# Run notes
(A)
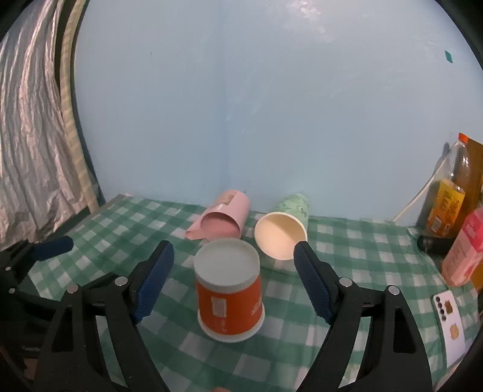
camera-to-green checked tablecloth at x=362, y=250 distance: 283 millimeters
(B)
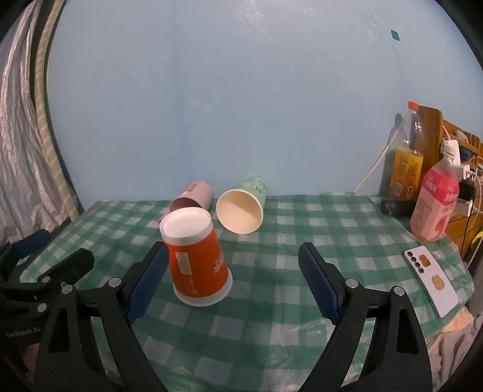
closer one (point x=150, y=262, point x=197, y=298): Point x=150, y=262
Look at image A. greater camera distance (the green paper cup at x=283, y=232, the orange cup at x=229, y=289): The green paper cup
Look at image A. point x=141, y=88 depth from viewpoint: 359 millimeters
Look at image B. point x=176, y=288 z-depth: 217 millimeters
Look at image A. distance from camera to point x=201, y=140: 383 millimeters
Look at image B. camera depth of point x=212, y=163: 430 millimeters
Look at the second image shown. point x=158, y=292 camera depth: 224 millimeters
